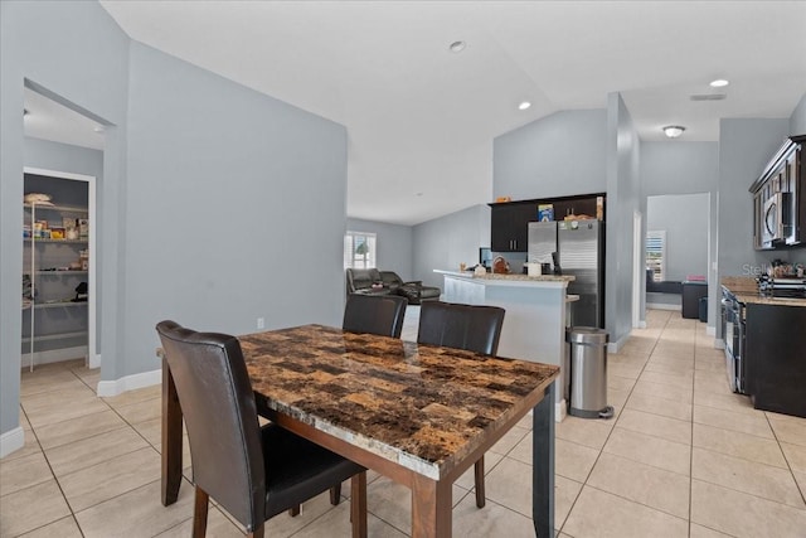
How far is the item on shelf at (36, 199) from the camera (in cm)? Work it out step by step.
Endpoints: (24, 197), (51, 200)
Actual size ≈ 26.5 cm
Size in the image = √((51 - 24)² + (200 - 197)²) = 27 px
Focal length ≈ 390 px
Depth = focal length · actual size / size in the image = 390 · 26.5 / 27 = 382.8 cm
